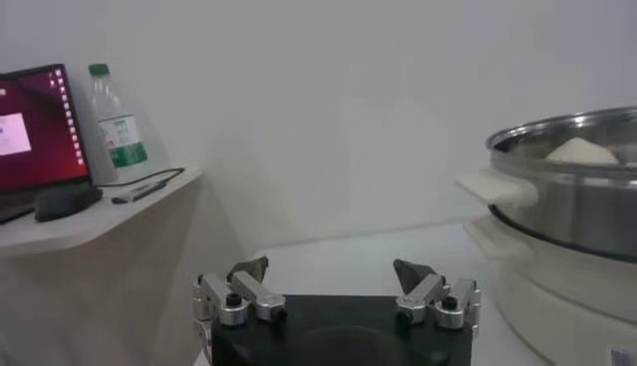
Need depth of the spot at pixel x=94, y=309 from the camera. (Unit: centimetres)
Looks like 86.5 centimetres.
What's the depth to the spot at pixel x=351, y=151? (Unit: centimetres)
Roughly 67.6 centimetres from the viewpoint.
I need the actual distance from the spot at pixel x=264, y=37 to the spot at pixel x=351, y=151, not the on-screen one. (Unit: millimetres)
Looks like 283 millimetres.
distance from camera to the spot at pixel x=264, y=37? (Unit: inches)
About 25.0 inches.
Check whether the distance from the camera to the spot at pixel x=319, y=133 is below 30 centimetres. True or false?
false
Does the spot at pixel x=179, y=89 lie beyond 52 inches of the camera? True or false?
false
